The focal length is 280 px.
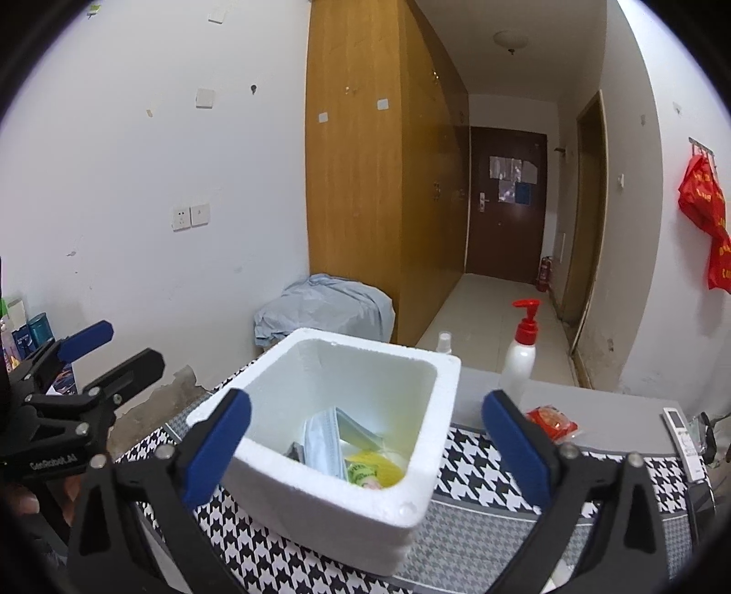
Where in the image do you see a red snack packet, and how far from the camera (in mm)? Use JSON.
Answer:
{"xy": [551, 421], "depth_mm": 324}

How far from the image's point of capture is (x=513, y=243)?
128.78 inches

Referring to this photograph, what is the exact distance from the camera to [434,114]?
155.9 centimetres

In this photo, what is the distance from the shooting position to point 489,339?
2.081 m

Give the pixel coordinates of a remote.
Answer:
[683,434]

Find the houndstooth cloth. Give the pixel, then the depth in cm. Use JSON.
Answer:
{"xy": [480, 462], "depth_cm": 30.6}

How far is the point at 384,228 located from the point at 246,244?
2.288 feet

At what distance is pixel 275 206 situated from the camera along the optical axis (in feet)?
4.397

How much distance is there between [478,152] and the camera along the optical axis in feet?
9.958

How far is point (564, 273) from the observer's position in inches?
92.97

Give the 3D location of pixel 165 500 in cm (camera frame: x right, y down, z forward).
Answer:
(-5.1, 4.8, 4.4)

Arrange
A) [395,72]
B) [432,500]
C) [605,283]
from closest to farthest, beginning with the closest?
[432,500] → [395,72] → [605,283]

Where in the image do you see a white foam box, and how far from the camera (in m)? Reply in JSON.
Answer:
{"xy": [347, 512], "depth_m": 0.124}

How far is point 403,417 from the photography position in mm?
277

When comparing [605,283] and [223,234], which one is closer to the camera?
[223,234]

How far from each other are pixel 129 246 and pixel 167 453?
1.064m

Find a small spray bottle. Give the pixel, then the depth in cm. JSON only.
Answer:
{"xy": [443, 343], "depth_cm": 36.4}

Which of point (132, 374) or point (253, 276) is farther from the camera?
point (253, 276)

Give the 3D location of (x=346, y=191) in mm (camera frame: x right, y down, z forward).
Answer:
(-103, -641, 1409)

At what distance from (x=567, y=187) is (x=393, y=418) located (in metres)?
3.279

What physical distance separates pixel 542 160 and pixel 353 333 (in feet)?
11.029

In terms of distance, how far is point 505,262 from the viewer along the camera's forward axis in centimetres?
341.4
